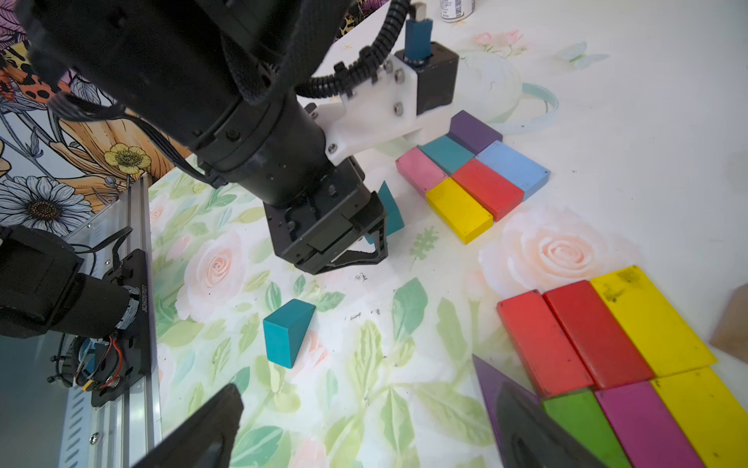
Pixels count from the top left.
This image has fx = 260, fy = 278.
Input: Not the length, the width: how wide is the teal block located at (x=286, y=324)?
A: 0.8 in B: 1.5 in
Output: B: 1.5 in
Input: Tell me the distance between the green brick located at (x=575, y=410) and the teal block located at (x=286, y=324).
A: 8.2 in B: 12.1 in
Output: A: 8.2 in
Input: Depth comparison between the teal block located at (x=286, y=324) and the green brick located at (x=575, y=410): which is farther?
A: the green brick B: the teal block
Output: B: the teal block
